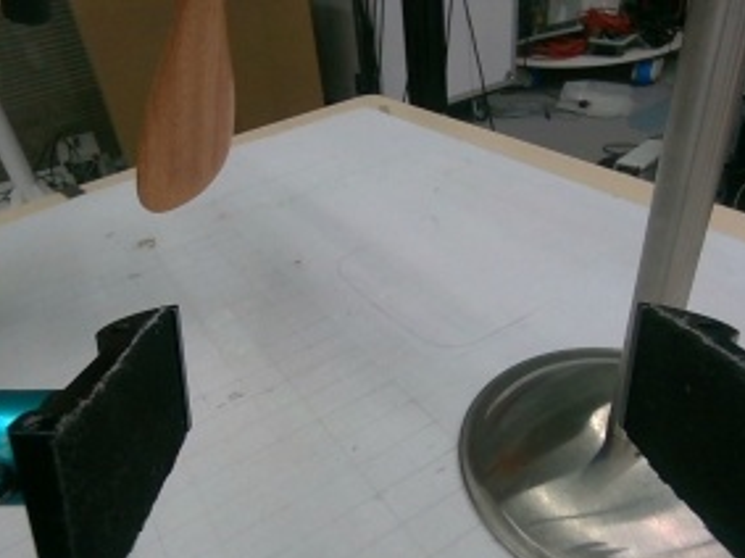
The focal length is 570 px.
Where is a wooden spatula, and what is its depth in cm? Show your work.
Position in the image: (190, 101)
Opposite edges: (150, 99), (232, 114)
Size in pixels = √((232 - 150)² + (114 - 99)²) = 83 px
True size ≈ 4.4 cm
Depth = focal length · true size / size in pixels = 570 · 4.4 / 83 = 30.2 cm
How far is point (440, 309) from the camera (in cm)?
36.9
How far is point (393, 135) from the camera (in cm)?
64.5
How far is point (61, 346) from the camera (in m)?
0.400
